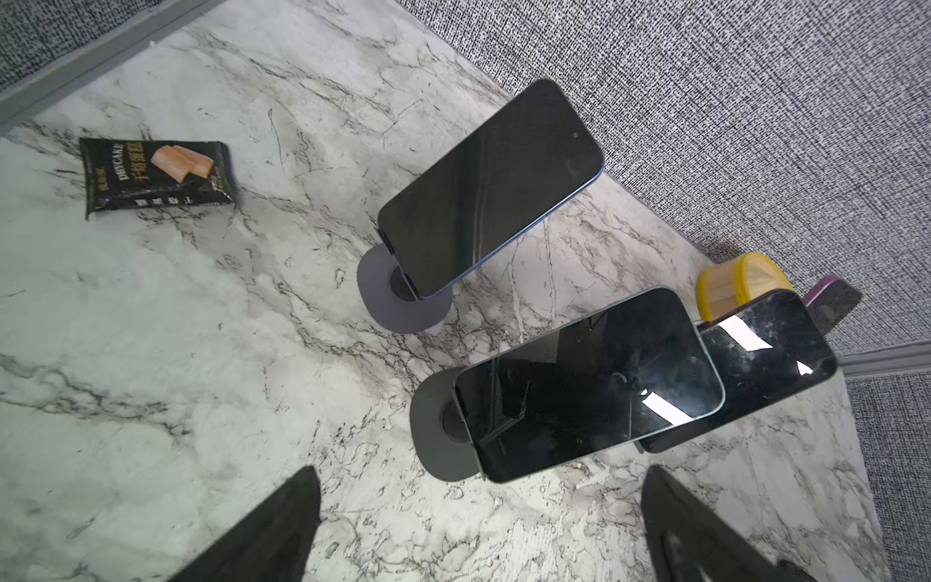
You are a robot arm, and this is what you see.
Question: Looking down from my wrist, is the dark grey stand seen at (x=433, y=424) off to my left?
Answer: Yes

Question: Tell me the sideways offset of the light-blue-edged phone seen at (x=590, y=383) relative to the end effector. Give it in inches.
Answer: Right by 2.6 in

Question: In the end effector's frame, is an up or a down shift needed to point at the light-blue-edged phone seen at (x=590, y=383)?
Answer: Down

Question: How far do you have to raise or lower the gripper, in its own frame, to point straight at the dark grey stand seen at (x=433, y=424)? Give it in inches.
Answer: Down by 4.4 in

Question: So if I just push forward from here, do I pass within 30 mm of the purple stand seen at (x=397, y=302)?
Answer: No

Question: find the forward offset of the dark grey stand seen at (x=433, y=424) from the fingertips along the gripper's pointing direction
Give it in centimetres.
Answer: ~12.5 cm

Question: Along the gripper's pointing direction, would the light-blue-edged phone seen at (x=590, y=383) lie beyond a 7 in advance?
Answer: No

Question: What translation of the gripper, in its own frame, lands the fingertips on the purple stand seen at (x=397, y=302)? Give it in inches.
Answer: Left by 2.6 in; down by 1.6 in; forward by 7.2 in

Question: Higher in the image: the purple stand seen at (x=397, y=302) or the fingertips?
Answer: The purple stand seen at (x=397, y=302)

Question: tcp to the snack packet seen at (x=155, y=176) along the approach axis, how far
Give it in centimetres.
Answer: ~15.9 cm

